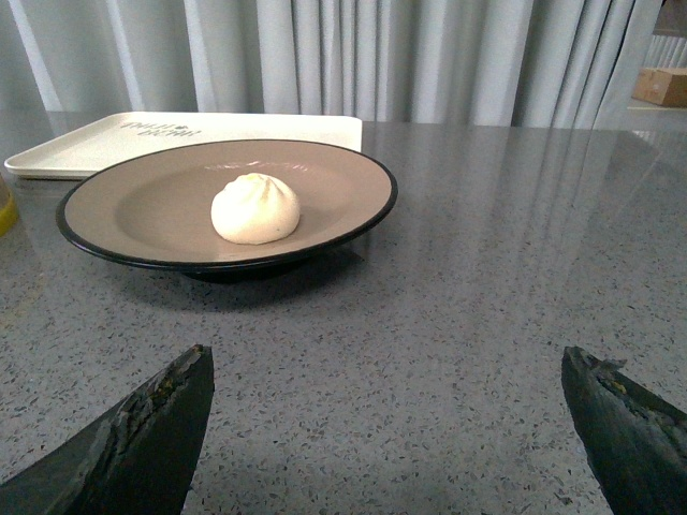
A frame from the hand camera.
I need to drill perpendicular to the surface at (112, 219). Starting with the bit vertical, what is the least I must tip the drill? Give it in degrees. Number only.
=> 35
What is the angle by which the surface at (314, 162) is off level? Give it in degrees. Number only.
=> 37
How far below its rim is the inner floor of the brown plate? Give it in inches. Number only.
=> 1.4
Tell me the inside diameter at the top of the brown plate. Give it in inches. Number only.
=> 8.1
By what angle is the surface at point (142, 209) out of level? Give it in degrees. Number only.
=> 43
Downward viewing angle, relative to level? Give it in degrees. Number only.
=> 30
